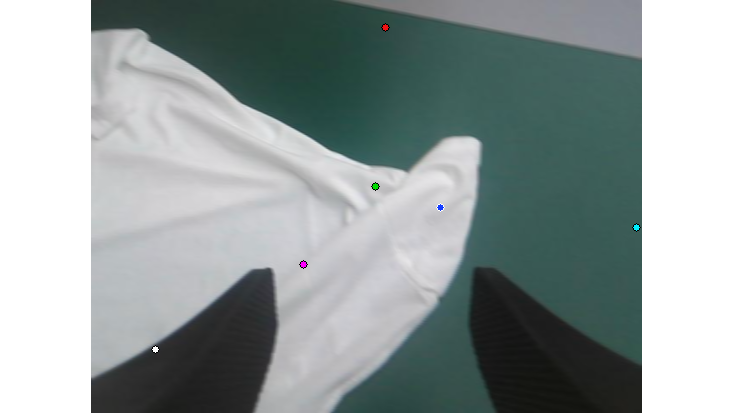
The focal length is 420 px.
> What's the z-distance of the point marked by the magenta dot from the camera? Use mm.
442
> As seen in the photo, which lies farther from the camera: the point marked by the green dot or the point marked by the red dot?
point marked by the red dot
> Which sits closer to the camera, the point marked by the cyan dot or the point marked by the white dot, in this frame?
point marked by the white dot
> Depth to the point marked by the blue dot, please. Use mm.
467
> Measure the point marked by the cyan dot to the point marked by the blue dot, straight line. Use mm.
205
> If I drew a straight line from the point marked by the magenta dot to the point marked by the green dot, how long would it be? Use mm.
119
